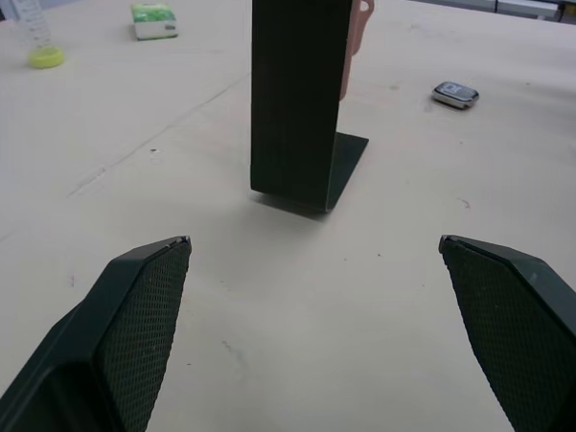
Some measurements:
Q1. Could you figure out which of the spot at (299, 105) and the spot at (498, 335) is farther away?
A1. The spot at (299, 105).

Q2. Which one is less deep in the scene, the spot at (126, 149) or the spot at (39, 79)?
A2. The spot at (126, 149).

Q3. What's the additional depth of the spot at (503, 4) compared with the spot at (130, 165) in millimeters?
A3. Approx. 591 mm.

